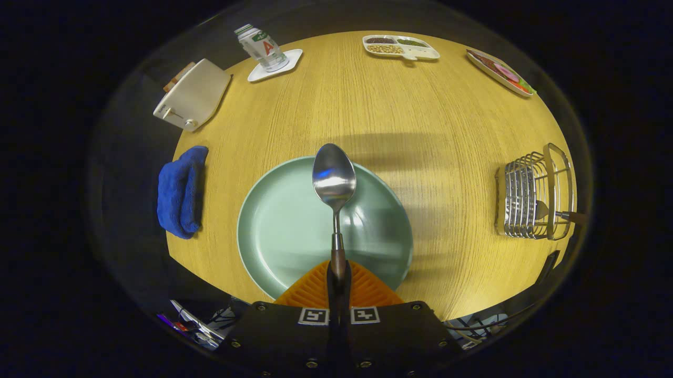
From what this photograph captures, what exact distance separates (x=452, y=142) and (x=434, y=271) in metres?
0.18

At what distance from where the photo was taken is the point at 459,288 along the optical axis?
5.34 inches

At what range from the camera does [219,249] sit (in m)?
0.22

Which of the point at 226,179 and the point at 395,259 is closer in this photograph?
the point at 395,259

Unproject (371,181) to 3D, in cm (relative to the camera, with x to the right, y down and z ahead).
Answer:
(3.0, -1.2, 16.5)

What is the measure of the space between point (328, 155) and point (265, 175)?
0.279 feet

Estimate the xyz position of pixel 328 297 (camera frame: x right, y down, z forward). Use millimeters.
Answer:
(-8, 73, 82)

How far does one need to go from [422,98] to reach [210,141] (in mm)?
412

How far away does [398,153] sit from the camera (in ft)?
0.62

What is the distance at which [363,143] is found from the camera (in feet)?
0.66

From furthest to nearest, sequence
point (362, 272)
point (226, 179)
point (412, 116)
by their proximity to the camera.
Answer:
point (226, 179), point (412, 116), point (362, 272)

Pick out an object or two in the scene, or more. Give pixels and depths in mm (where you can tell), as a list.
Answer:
- blue cloth (181, 191)
- fork (557, 212)
- pale green plate (278, 231): 191 mm
- wire cutlery holder (531, 197)
- metal spoon (334, 178): 145 mm
- bottle (261, 47)

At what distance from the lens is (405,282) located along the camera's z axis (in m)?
0.16

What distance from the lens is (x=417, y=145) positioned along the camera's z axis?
0.18 m

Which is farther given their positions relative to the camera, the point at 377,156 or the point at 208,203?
the point at 208,203

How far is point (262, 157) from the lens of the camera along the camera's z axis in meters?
0.23

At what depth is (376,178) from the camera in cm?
15.8

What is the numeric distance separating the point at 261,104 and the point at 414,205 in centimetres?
32.4
